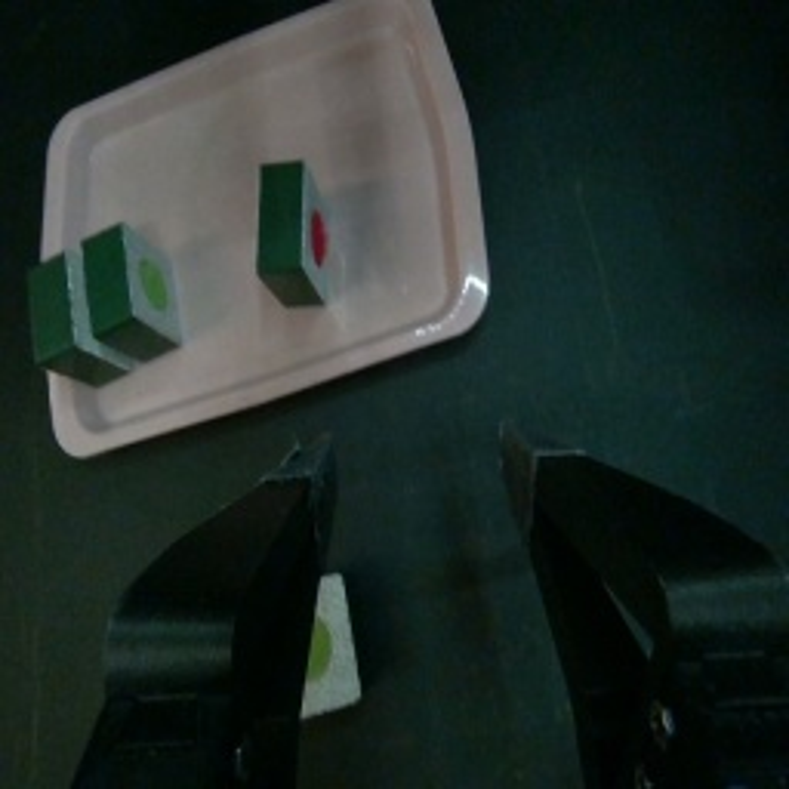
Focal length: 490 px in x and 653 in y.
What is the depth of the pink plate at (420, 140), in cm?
23.9
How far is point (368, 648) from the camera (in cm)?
21.7
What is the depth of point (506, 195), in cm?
24.2
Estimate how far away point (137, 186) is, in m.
0.279
